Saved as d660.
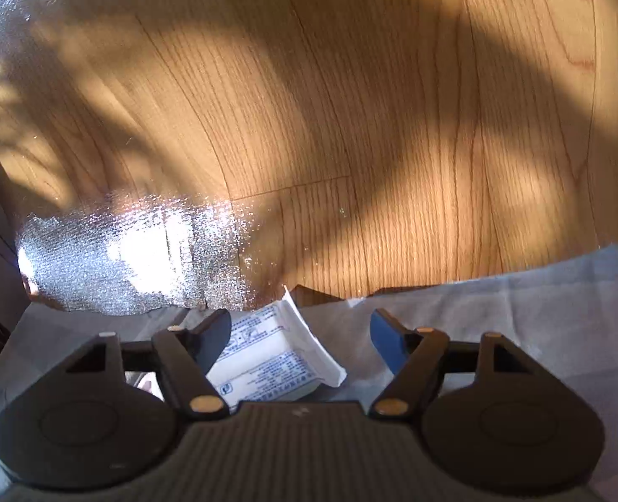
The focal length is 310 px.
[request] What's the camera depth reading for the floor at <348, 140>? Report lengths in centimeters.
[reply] 18.7 centimetres
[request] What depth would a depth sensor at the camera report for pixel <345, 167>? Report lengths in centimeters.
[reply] 20.1 centimetres
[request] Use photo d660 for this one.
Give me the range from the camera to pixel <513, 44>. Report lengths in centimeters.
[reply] 11.7 centimetres
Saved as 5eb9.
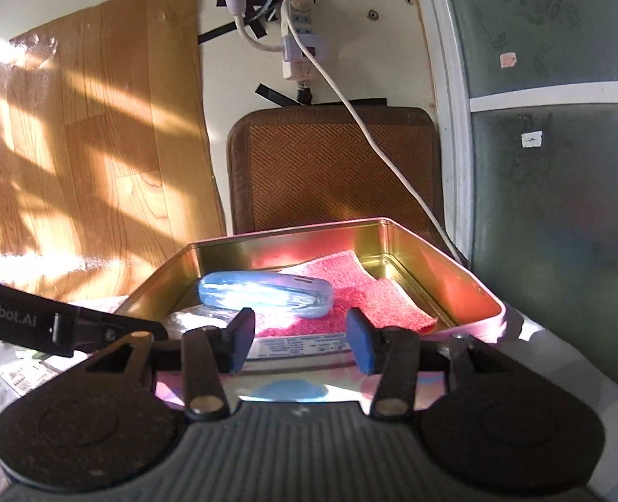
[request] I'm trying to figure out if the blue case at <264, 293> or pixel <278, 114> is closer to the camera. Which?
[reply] the blue case at <264, 293>
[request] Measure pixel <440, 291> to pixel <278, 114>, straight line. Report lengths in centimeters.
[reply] 34.7 centimetres
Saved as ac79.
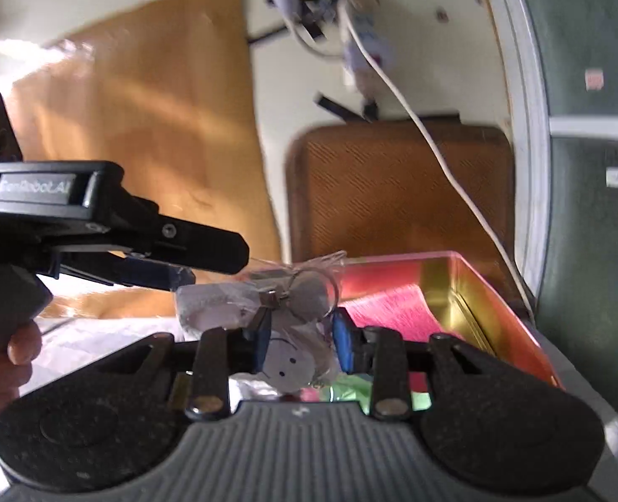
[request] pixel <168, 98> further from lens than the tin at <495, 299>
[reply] yes
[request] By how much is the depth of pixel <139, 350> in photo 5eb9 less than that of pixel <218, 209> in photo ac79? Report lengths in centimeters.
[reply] 39.0 centimetres
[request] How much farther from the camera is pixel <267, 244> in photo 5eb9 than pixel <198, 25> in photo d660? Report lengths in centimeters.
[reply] 32.0 centimetres
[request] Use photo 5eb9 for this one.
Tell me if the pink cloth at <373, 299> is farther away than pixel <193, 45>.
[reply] no
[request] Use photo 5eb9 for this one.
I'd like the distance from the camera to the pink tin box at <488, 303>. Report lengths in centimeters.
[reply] 20.0 centimetres
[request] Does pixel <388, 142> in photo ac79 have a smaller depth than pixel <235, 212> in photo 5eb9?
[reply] yes
